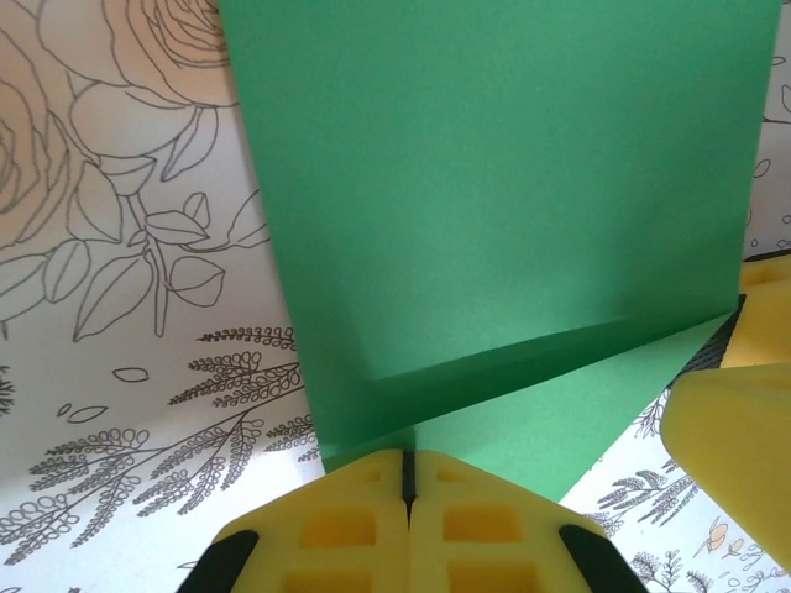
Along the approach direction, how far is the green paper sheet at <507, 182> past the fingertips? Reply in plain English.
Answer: Along the gripper's pointing direction, the green paper sheet at <507, 182> lies ahead of the fingertips by 0.9 inches.
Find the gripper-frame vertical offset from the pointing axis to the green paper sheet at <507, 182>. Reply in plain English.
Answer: The gripper's vertical error to the green paper sheet at <507, 182>, expressed in its own frame, is 2.0 inches up.
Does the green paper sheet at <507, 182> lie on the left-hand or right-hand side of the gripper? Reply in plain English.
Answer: With respect to the fingers, the green paper sheet at <507, 182> is located on the right.
